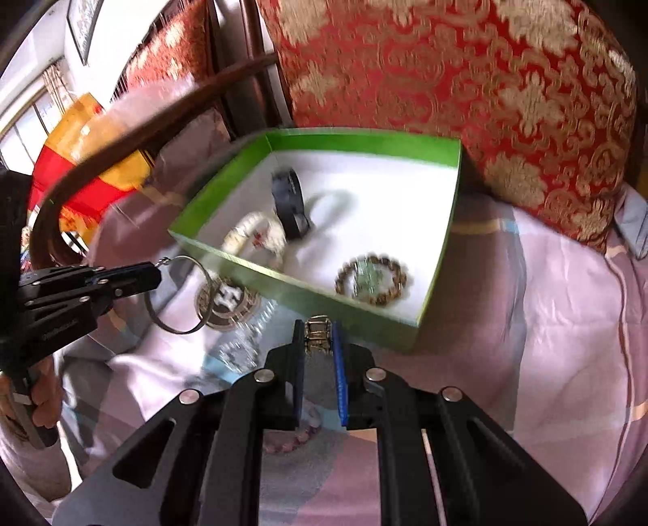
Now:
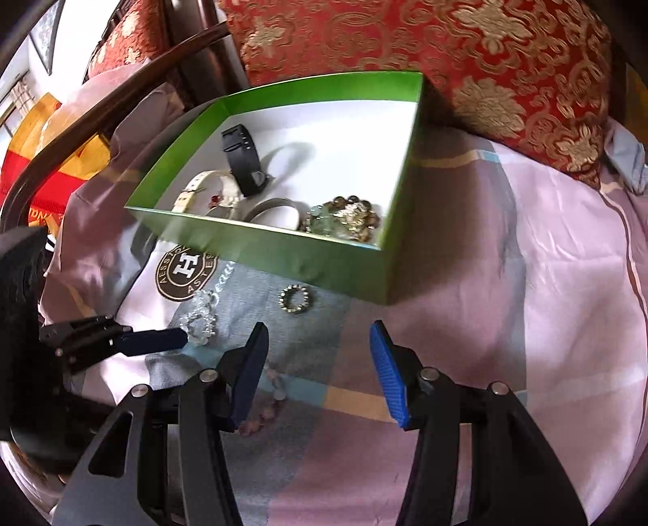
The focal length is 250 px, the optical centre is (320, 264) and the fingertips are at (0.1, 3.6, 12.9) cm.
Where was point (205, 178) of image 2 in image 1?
[256, 222]
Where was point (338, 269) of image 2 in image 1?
[375, 327]
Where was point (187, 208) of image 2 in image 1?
[238, 252]
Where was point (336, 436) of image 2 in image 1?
[360, 458]
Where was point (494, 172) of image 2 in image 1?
[512, 243]
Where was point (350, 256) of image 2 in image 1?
[386, 321]
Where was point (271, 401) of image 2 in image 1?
[307, 428]
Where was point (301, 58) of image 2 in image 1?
[351, 110]
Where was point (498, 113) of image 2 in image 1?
[523, 187]
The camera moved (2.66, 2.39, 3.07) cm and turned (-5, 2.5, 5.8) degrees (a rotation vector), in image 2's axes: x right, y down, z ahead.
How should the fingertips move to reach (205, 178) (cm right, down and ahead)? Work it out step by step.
In image 1: (256, 222)
Lens distortion: too large to triangulate
Depth by eye ≈ 19.7 cm
Right of the camera ≈ -10.3 cm
Down from the camera ≈ -7.8 cm
From the fingertips = (right, down, depth) − fingertips = (-10.3, -7.8, 19.7) − (0.1, 3.6, 12.9) = (-10.4, -11.4, 6.8) cm
Between the fingers? no
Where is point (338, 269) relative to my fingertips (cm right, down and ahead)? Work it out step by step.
In image 1: (375, 327)
Lens distortion: too large to triangulate
Depth by eye ≈ 13.7 cm
Right of the camera = (x − centre x) × depth / focal length = (338 − 320) × 13.7 / 250 = 1.0 cm
Down from the camera = (y − centre y) × depth / focal length = (269 − 264) × 13.7 / 250 = 0.3 cm
From the fingertips = (right, down, depth) − fingertips = (1.0, 0.3, 13.7) − (0.1, 3.6, 12.9) = (0.9, -3.3, 0.8) cm
Between the fingers? no
